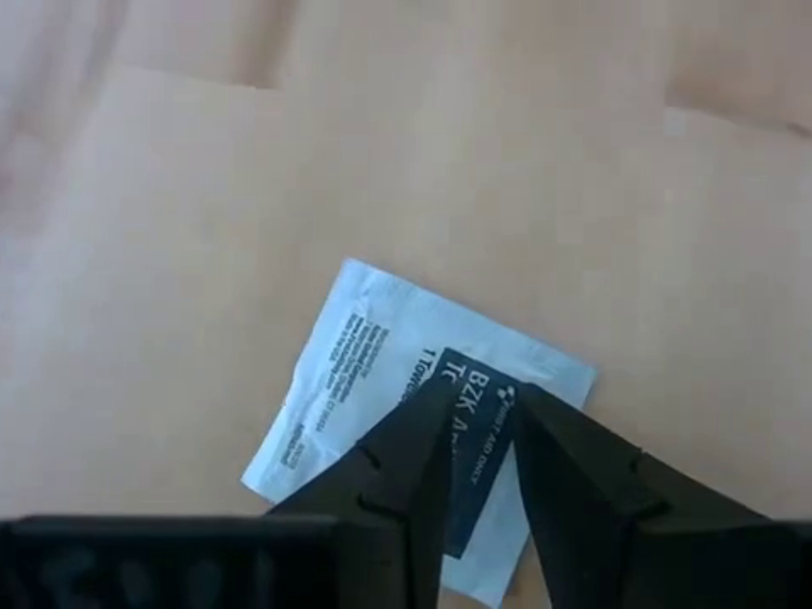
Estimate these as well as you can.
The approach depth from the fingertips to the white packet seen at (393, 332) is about 0.012 m.
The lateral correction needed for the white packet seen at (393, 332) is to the left.
